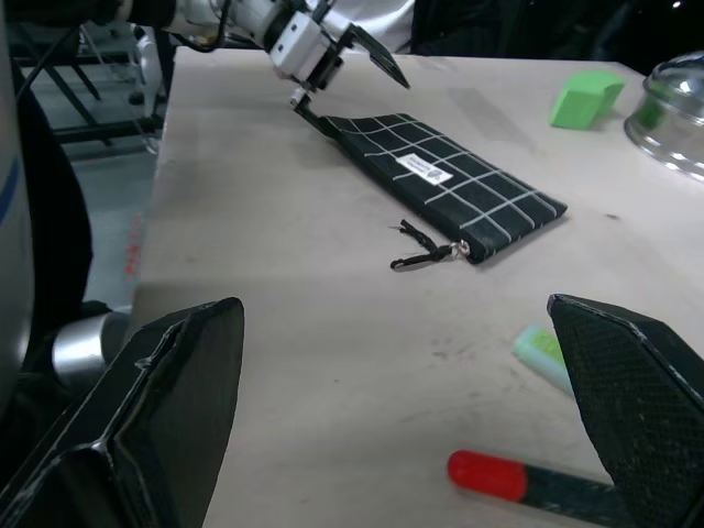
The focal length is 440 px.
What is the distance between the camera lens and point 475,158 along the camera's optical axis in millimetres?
414

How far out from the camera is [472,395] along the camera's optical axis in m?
0.24

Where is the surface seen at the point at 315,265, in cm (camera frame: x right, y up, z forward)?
(-2.2, -0.1, 30.8)

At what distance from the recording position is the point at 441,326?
27.5 centimetres

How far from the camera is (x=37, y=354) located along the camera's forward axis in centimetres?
32.2

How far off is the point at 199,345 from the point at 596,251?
351 mm

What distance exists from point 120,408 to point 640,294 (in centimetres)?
34.8

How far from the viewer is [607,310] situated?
8.4cm

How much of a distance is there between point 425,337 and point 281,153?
24.7cm

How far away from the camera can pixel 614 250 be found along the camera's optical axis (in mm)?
346

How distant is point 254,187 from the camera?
0.38m

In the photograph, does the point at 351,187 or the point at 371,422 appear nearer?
the point at 371,422

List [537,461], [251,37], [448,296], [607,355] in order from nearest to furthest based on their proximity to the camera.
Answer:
[607,355]
[537,461]
[448,296]
[251,37]

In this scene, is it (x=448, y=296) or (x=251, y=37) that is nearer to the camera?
(x=448, y=296)

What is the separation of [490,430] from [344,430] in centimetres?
7.5

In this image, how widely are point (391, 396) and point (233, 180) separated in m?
0.24

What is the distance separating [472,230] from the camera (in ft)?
1.07

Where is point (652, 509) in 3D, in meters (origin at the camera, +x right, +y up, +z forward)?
(0.048, -0.039, 0.067)

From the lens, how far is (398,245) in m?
0.33

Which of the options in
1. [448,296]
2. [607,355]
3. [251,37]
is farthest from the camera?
[251,37]

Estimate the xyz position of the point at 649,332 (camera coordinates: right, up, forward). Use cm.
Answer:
(5.2, -1.2, 7.3)

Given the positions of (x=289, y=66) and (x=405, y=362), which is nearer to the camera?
(x=405, y=362)

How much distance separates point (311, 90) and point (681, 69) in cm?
43.2
